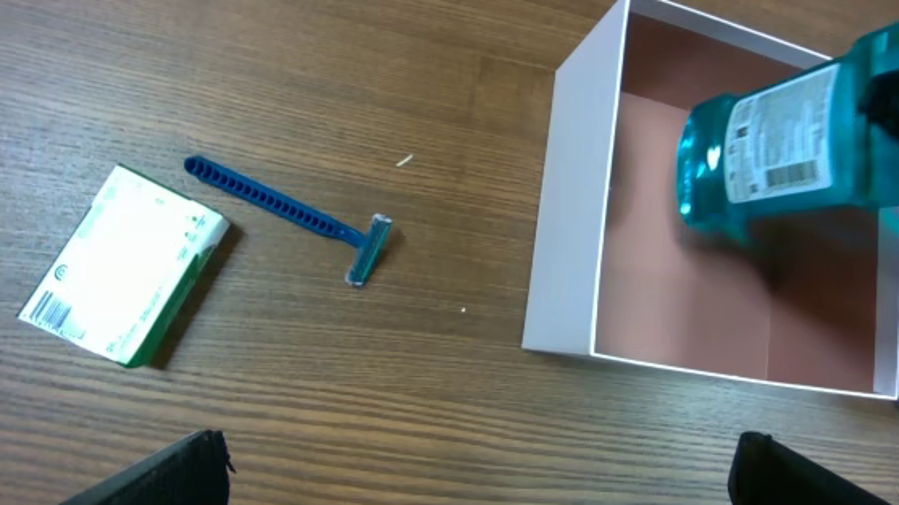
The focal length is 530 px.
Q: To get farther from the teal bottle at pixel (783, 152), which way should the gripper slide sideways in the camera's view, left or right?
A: Left
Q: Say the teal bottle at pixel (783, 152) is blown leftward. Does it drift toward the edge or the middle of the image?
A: The middle
